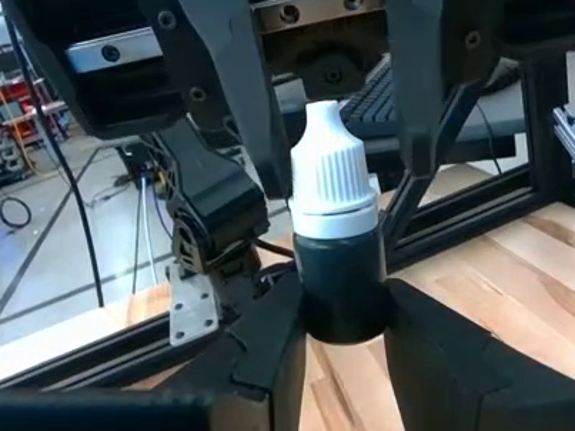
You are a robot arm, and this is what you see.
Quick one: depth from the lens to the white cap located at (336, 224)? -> 8.4 cm
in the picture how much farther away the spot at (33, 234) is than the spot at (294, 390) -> 364.7 cm
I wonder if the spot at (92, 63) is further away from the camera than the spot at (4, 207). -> no
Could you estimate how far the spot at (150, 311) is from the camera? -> 54.5 cm
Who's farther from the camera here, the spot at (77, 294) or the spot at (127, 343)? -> the spot at (77, 294)
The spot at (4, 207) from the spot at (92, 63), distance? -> 503.7 cm
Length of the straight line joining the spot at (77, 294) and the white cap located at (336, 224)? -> 277.5 cm
